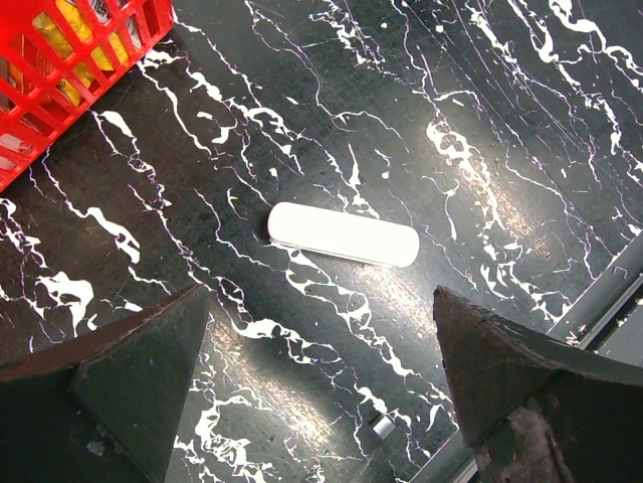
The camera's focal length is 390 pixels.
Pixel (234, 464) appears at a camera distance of 29.7 centimetres.
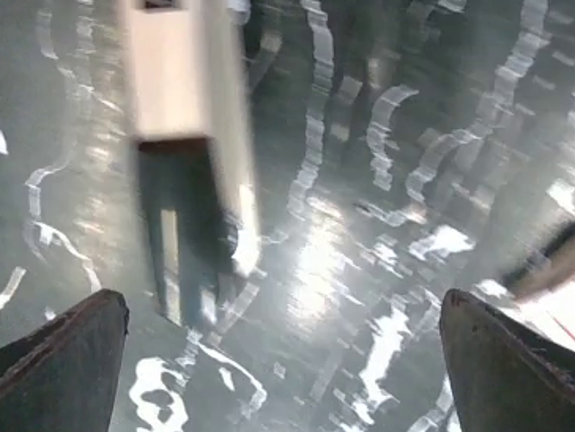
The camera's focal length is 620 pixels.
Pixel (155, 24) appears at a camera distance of 18.4 centimetres.
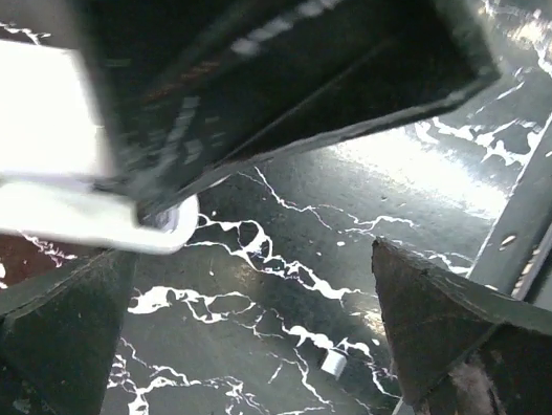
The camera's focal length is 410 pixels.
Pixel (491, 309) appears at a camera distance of 8.5 centimetres.
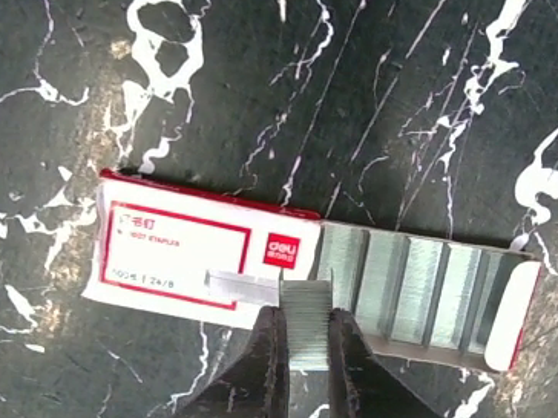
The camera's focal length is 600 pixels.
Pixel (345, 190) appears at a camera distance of 19.2 centimetres.
